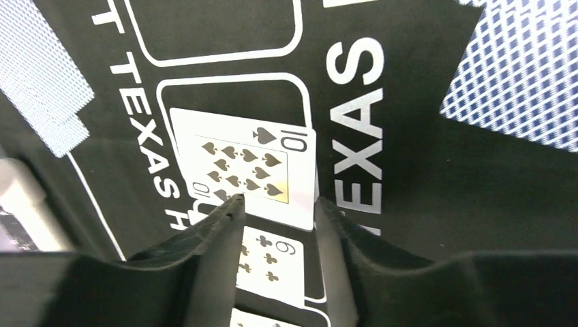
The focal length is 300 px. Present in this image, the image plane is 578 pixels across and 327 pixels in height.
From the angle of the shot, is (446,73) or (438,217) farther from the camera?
(438,217)

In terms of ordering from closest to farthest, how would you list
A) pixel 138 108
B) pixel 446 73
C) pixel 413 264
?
1. pixel 413 264
2. pixel 446 73
3. pixel 138 108

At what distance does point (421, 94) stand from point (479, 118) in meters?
0.022

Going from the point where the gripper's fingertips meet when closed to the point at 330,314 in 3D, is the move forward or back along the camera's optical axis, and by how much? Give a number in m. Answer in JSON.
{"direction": "back", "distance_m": 0.034}

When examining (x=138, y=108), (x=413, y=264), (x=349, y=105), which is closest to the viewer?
(x=413, y=264)

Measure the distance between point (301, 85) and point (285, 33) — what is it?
0.022m

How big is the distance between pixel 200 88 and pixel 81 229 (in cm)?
24.9

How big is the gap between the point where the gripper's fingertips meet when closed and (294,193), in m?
0.013

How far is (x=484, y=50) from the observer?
0.315ft

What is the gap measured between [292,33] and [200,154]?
91 millimetres

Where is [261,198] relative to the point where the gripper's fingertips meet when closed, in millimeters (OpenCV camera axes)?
(-11, 1, 22)

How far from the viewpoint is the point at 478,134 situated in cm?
10.8

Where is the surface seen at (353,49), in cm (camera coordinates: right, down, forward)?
(2.7, -4.5, 11.3)

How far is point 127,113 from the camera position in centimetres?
18.8

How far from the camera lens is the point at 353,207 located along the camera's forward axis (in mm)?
147

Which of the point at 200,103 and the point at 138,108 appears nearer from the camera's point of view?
the point at 200,103

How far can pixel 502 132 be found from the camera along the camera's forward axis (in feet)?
0.344

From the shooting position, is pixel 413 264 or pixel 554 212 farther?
pixel 554 212

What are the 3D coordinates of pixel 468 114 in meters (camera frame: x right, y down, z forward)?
(0.068, -0.019, 0.107)

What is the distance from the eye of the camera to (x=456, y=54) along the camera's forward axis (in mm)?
100

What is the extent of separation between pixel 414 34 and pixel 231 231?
10.1cm

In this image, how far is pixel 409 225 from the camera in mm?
138

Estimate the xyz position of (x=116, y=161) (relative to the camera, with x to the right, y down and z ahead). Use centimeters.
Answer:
(-12.5, -0.3, 21.9)

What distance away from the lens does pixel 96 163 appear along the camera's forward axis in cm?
23.2

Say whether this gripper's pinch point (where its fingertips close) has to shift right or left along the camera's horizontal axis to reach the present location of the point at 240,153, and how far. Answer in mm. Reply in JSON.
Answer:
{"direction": "left", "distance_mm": 21}

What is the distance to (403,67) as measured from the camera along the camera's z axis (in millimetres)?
109

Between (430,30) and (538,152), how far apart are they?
5.8 cm
